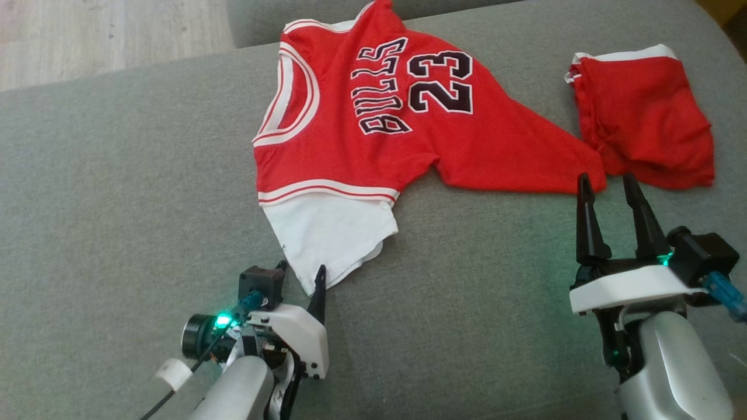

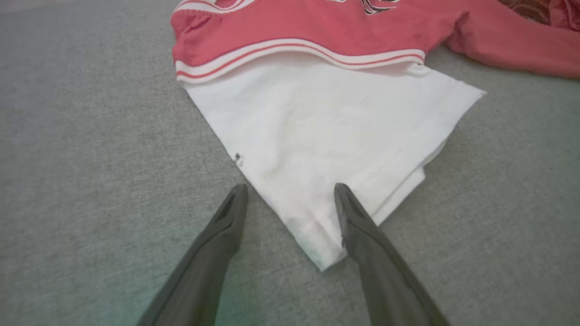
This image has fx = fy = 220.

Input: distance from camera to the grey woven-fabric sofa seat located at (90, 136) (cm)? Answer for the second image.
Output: approx. 10.8 cm
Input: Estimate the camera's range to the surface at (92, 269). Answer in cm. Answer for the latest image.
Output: approx. 8.2 cm
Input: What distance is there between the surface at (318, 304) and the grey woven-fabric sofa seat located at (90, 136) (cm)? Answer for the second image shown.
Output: approx. 13.4 cm
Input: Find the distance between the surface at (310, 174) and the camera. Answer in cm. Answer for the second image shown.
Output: approx. 10.7 cm
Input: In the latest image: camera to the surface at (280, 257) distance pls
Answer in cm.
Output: approx. 8.9 cm
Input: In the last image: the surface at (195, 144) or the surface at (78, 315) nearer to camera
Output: the surface at (78, 315)
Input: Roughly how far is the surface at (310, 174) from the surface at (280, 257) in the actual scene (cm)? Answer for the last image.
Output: approx. 4.0 cm
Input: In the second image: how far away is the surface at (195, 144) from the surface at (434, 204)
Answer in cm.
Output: approx. 12.8 cm
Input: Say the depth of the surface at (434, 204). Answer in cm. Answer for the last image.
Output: approx. 11.6 cm
